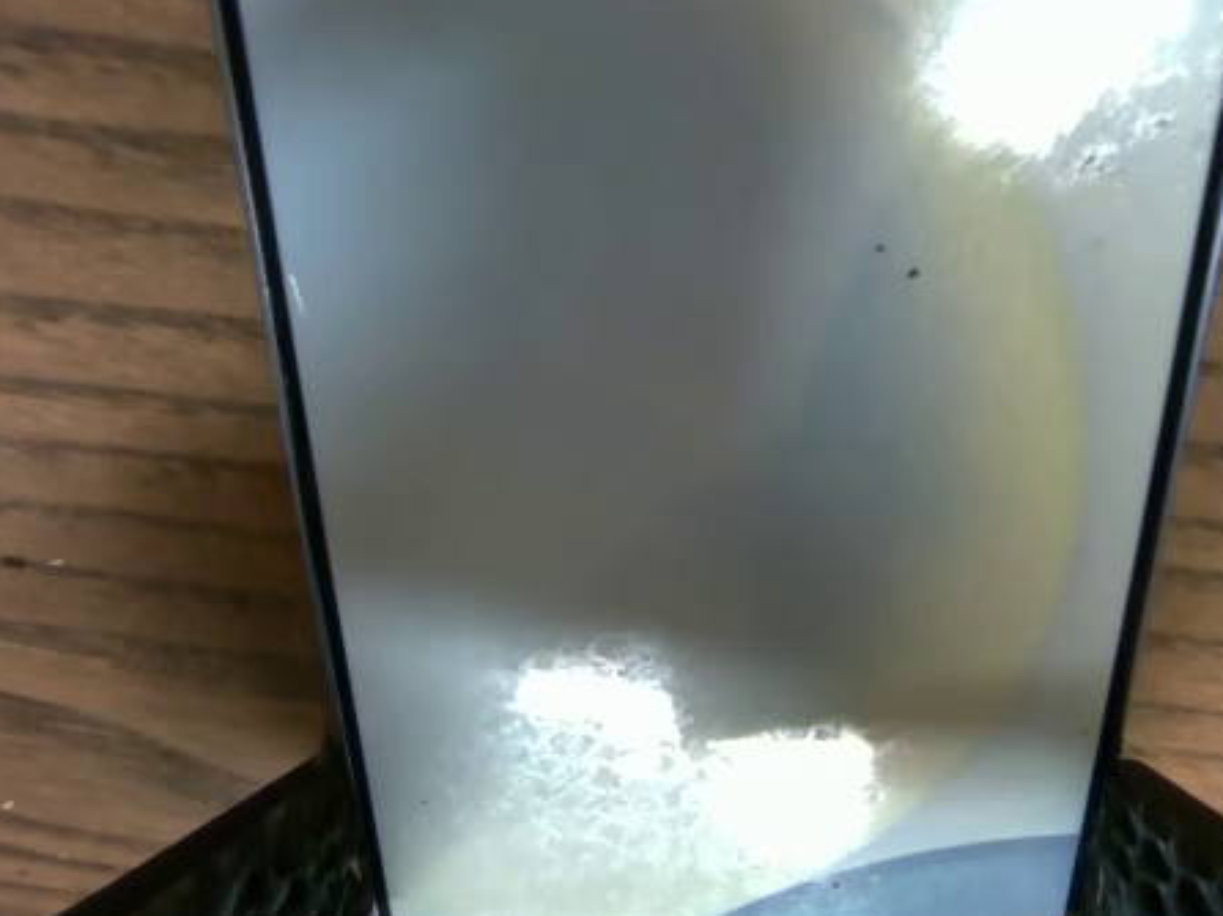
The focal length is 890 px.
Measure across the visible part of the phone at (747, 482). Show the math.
Physical size ≈ 7.8 cm
Edge pixels: (297, 482), (1166, 482)
Size in pixels = 1166 - 297 = 869 px
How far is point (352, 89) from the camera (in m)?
0.067
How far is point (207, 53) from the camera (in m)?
0.071
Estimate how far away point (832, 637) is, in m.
0.082
